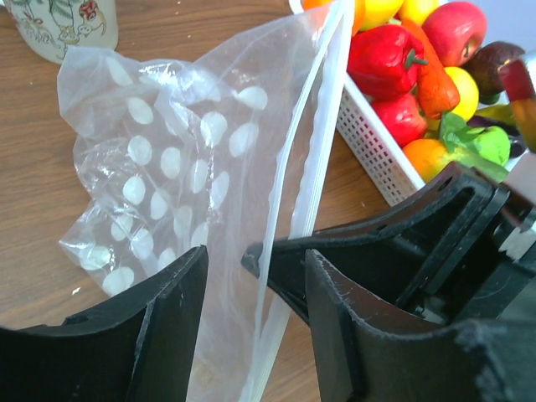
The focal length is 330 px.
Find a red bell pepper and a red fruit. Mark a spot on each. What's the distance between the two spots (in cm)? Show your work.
Red bell pepper: pixel (386, 60), depth ≈ 34.7 cm
Red fruit: pixel (400, 116), depth ≈ 38.7 cm
Gap in the image plane ≈ 5.8 cm
Depth gap = 38.7 - 34.7 = 4.0 cm
Straight-line distance = √(gap in the image plane² + depth gap²) = √(5.8² + 4.0²) = 7.0 cm
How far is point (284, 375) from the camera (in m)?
0.363
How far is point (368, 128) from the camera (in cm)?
39.9
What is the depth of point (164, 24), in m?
0.429
